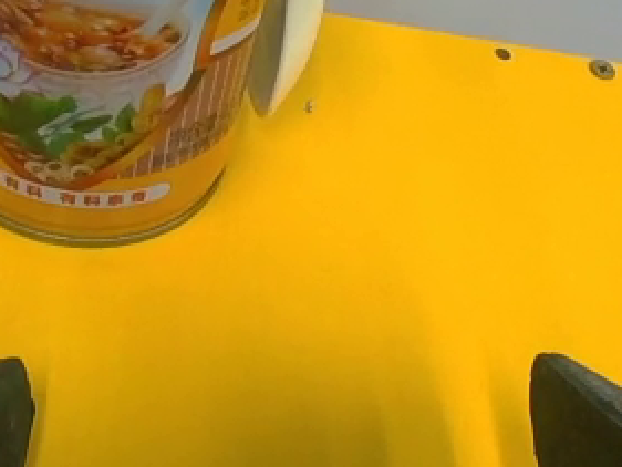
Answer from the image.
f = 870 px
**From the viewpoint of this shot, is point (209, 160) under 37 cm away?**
yes

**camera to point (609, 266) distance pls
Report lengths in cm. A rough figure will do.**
I'd estimate 21 cm.

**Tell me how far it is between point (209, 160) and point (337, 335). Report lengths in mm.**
I'd say 45 mm.

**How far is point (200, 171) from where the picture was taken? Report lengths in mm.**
Close to 178 mm.

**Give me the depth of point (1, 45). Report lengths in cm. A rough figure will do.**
About 14 cm.

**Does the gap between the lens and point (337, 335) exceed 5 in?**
yes

